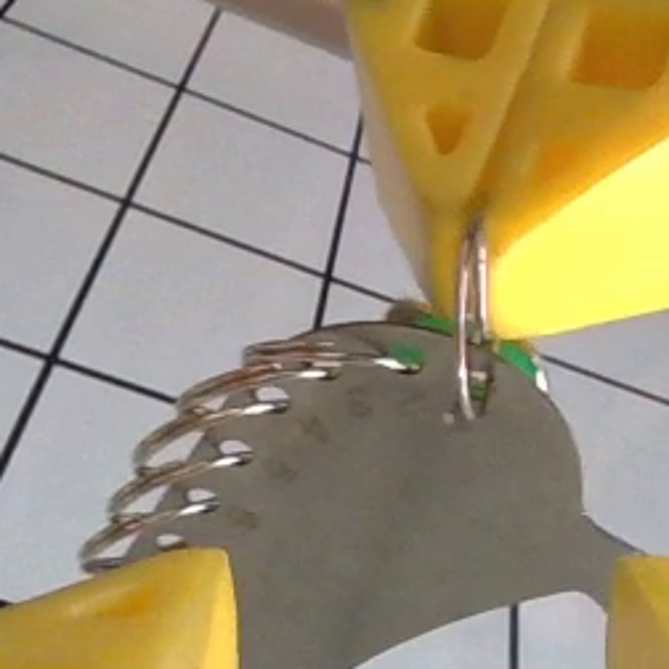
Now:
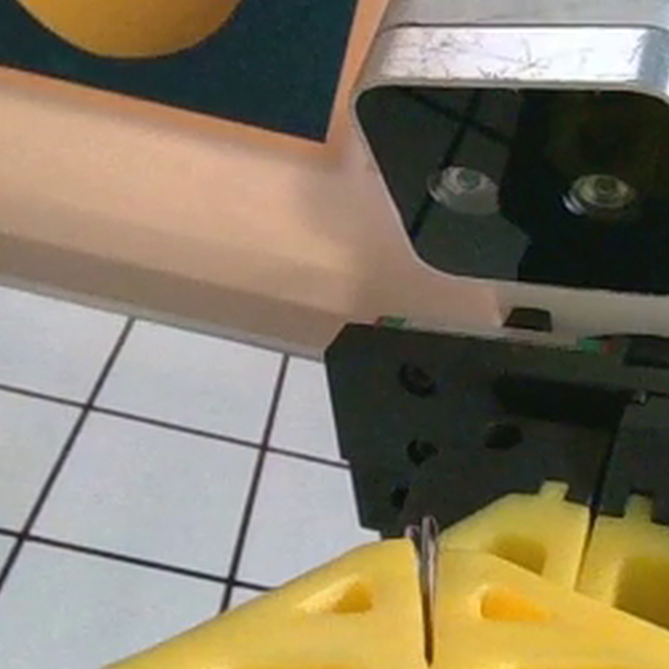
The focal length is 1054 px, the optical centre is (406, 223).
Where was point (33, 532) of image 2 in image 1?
[133, 200]
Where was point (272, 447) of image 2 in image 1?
[359, 158]
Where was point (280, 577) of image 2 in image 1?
[371, 280]
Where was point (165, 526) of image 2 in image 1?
[261, 216]
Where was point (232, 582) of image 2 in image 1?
[326, 278]
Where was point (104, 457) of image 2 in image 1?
[198, 140]
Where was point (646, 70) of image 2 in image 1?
moved
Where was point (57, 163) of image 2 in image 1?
out of view
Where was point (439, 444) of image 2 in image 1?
moved
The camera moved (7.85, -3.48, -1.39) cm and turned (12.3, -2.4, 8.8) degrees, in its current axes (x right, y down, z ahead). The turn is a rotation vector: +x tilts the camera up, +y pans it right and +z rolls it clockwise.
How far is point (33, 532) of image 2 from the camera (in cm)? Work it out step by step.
Match in image 1: (133, 200)
Lens distortion: small
Without the rotation = (133, 200) rotated by (-12.3, 2.4, -8.8) degrees = (191, 467)
Parallax in x = 191 - 33 = 158 px
Pixels from centre = 191 - 406 = -215 px
Depth = (focal length * move right - pixels from centre * move ahead) / parallax = (1054 * 7.85 - (-215) * (-1.39)) / 158 = (8273.9 - 298.85) / 158 = 7975.05 / 158 = 50.5 cm
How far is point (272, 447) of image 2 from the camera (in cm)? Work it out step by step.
Match in image 1: (359, 158)
Lens distortion: small
Without the rotation = (359, 158) rotated by (-12.3, 2.4, -8.8) degrees = (411, 389)
Parallax in x = 411 - 272 = 139 px
Pixels from centre = 411 - 406 = 5 px
Depth = (focal length * move right - pixels from centre * move ahead) / parallax = (1054 * 7.85 - 5 * (-1.39)) / 139 = (8273.9 - (-6.95)) / 139 = 8280.85 / 139 = 59.6 cm
